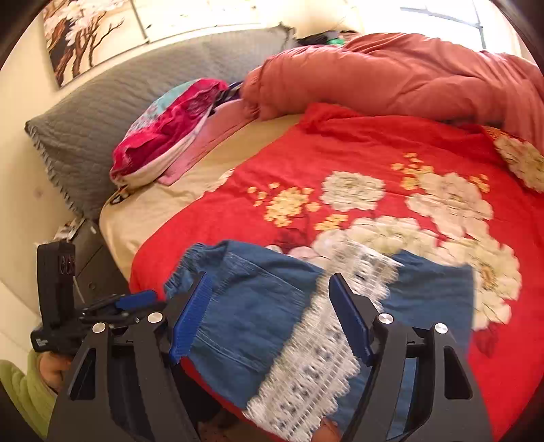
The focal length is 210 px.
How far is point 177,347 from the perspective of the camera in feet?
0.214

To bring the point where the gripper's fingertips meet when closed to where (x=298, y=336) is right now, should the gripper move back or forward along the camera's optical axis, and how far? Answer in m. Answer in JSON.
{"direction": "forward", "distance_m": 0.036}

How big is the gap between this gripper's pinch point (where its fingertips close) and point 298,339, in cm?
7.7

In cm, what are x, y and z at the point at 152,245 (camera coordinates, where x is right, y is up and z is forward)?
(-22.8, -4.2, 35.6)

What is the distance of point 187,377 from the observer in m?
0.212

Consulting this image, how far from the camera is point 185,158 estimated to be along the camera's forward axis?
2.214 feet

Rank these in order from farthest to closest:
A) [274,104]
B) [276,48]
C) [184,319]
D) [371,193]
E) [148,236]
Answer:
1. [276,48]
2. [274,104]
3. [148,236]
4. [371,193]
5. [184,319]

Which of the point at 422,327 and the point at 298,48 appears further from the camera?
the point at 298,48

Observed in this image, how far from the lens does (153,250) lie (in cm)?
34.5

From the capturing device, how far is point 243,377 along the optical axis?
0.162 metres

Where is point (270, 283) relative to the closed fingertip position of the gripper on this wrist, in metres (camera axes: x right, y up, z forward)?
(-0.001, -0.029, 0.092)

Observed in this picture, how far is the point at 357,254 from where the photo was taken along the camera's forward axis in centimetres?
19.4

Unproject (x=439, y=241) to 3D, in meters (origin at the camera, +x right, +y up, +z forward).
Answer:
(0.227, -0.024, 0.212)

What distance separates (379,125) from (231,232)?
16.79 inches

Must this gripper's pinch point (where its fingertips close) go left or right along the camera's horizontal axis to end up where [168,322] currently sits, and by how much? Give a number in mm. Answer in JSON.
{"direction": "left", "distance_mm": 44}

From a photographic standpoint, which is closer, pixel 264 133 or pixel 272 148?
pixel 272 148

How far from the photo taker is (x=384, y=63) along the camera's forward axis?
382 millimetres

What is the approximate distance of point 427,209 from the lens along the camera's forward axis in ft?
0.831

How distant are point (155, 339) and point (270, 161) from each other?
0.442 metres

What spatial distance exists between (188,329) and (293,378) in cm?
11.8

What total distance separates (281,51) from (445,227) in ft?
5.925

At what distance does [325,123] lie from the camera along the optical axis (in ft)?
1.681

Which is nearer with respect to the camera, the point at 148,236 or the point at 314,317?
the point at 314,317

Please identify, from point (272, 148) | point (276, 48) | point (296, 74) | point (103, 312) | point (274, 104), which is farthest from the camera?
point (276, 48)

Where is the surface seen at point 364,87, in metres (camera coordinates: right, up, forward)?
(0.255, 0.368, 0.436)

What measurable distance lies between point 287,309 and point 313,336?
0.047m

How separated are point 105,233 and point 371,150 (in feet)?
2.583
